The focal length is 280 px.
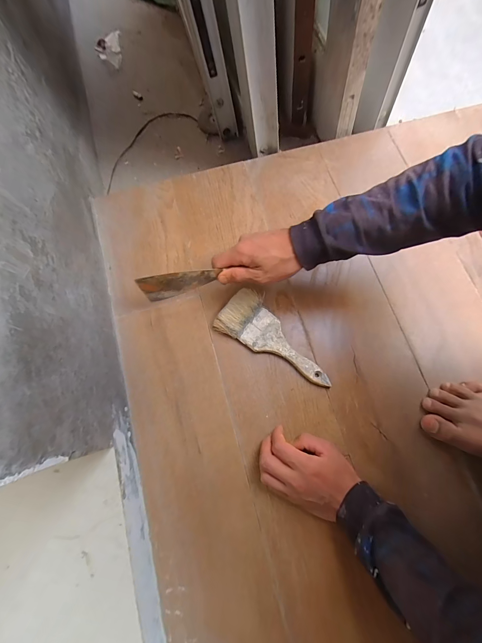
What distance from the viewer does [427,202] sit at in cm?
29.5

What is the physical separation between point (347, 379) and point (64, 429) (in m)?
0.376

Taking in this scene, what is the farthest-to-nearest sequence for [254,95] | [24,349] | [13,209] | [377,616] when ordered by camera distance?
1. [254,95]
2. [377,616]
3. [13,209]
4. [24,349]

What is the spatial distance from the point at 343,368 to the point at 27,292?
1.381ft

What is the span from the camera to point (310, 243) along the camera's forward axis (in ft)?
1.112

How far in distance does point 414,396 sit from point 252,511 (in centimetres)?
29.1

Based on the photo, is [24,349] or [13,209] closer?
[24,349]

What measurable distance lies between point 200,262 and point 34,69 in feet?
1.331

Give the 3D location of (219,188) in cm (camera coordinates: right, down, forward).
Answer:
(-4.1, -25.6, 53.7)

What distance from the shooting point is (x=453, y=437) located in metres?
0.389

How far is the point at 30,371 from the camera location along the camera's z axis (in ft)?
0.822

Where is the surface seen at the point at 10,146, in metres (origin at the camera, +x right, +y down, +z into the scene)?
(-0.265, -0.201, 0.321)

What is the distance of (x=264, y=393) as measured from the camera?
0.431 meters

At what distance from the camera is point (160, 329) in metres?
0.464

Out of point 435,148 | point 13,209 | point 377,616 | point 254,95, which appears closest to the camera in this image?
point 13,209

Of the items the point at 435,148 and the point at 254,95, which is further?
the point at 435,148

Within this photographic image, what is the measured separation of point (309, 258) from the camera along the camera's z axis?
0.352 meters

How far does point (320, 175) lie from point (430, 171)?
0.926 ft

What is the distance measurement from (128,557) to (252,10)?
0.685 metres

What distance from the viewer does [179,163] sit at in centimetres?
66.7

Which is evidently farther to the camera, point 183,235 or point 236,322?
point 183,235

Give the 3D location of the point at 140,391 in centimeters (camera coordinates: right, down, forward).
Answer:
(-15.7, 10.9, 43.7)

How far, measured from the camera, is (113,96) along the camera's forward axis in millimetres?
725
